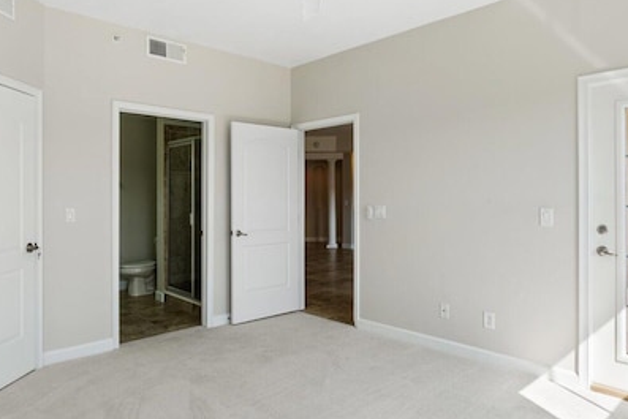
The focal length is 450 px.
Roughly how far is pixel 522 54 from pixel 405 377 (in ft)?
8.22

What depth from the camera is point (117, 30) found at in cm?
382

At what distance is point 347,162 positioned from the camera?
11155 millimetres

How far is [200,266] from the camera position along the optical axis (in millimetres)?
5240

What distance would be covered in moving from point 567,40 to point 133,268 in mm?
5039

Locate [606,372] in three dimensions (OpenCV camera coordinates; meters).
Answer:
(1.91, 1.06, 3.05)

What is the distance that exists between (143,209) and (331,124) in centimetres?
309

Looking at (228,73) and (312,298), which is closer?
(228,73)

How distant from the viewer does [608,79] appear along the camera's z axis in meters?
2.94

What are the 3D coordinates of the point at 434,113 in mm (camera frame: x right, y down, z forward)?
(1025, -831, 3864)

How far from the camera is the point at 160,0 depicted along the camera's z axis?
11.0ft

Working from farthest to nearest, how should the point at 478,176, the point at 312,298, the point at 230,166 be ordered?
the point at 312,298, the point at 230,166, the point at 478,176

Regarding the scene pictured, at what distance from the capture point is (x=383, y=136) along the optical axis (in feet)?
14.0

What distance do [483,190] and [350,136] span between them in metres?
6.57

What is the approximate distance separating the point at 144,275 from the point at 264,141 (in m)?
2.47

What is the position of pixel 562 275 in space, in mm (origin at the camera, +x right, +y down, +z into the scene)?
(1716, 453, 3197)

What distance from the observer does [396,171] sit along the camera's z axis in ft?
13.7

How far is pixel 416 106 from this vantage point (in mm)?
3981

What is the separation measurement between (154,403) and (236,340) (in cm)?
127

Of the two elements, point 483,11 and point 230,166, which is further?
point 230,166

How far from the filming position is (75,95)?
363 cm

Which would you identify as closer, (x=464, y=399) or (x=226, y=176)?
(x=464, y=399)

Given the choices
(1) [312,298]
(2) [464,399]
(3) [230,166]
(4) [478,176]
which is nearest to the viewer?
(2) [464,399]
